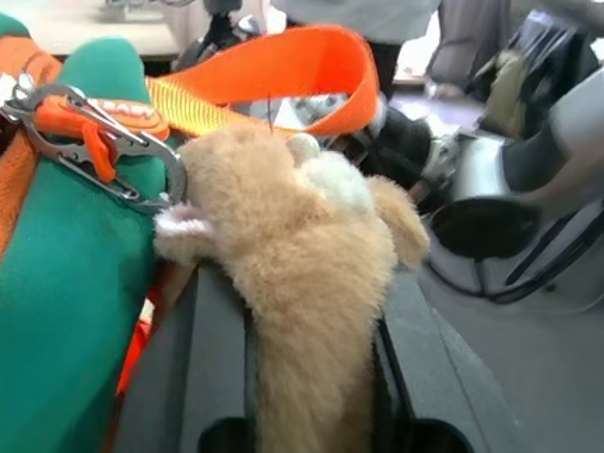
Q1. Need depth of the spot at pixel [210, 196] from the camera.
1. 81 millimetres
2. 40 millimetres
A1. 1

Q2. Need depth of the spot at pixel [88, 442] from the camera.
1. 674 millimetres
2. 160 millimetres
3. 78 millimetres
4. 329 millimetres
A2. 3

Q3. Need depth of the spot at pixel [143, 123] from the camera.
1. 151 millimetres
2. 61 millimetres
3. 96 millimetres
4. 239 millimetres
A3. 3

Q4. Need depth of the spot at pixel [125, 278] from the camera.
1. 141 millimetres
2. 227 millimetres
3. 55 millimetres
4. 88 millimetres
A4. 4

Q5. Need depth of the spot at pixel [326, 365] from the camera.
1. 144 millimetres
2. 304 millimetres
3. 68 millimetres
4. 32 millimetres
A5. 3

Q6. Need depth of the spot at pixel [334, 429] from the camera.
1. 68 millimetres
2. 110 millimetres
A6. 1

